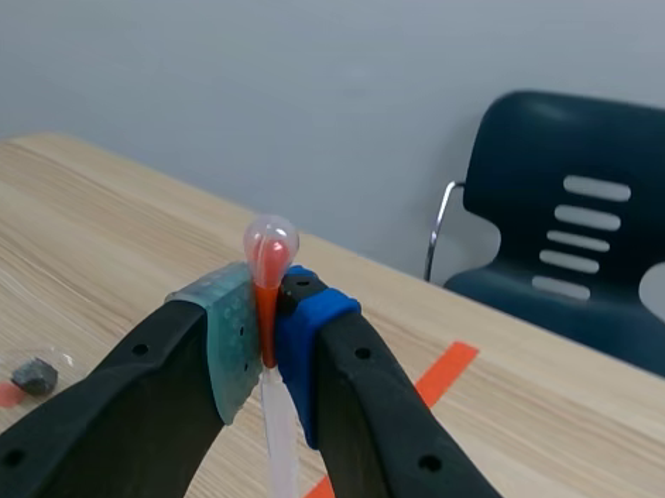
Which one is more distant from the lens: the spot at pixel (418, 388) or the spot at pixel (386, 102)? It would be the spot at pixel (386, 102).
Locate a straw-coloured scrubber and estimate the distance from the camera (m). The camera can't see the straw-coloured scrubber from here.
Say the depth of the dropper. Maybe 0.117 m.
